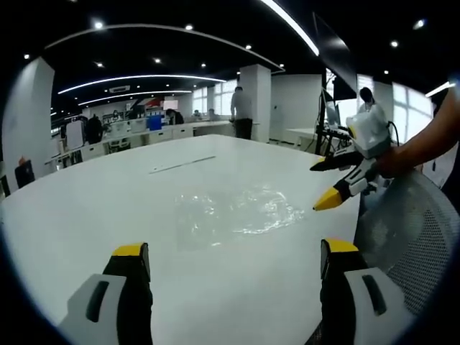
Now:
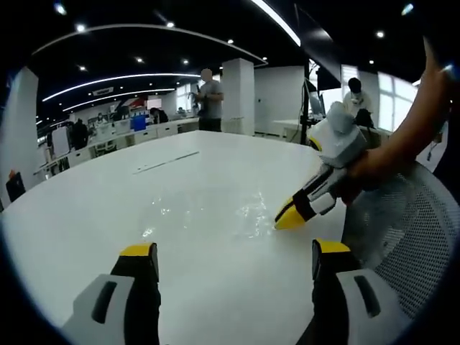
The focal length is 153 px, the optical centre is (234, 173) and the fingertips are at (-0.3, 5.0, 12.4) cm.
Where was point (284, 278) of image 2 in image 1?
[293, 280]
